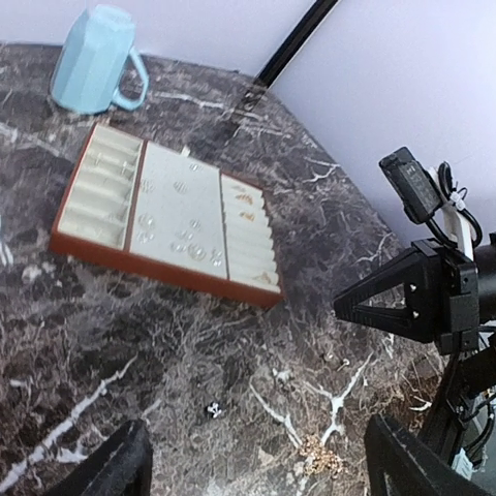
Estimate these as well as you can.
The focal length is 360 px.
[INFO] cream-lined tray (x, y): column 158, row 267
